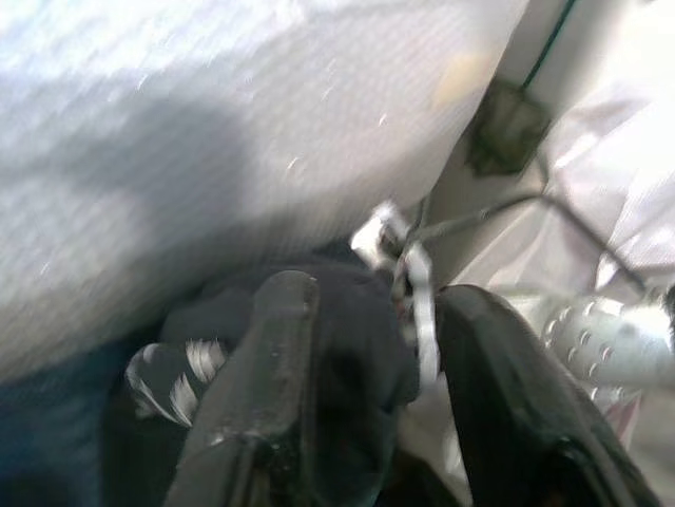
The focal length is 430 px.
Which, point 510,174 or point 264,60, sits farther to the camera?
point 510,174

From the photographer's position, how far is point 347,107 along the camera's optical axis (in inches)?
8.88

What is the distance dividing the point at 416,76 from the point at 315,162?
3.12 inches

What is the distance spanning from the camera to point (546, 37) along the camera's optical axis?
391 millimetres

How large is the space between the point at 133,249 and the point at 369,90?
0.144m

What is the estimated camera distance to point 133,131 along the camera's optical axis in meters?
0.160

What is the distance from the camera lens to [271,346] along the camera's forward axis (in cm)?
6.8

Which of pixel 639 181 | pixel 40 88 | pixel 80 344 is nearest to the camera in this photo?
pixel 40 88

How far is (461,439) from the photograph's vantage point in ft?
0.270

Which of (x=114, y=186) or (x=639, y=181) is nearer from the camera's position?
(x=114, y=186)

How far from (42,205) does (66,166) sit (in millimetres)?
18

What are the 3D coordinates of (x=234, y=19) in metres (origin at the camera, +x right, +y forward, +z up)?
(-0.040, 0.159, 0.087)

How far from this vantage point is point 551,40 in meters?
0.391

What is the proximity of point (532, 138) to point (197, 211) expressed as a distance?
1.175 feet

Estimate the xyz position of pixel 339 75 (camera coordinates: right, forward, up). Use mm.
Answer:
(-1, 207, 86)

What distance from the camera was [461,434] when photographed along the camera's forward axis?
0.271 feet

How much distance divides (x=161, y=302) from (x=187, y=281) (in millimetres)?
18

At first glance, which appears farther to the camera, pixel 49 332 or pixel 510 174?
pixel 510 174

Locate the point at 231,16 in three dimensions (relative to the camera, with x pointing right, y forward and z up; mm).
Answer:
(-40, 157, 87)

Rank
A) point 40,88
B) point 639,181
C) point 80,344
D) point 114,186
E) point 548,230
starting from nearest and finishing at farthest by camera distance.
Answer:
point 40,88 → point 114,186 → point 80,344 → point 639,181 → point 548,230

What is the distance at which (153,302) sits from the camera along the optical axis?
0.763ft

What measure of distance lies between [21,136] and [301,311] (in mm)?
124

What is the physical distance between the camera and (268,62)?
0.178 meters
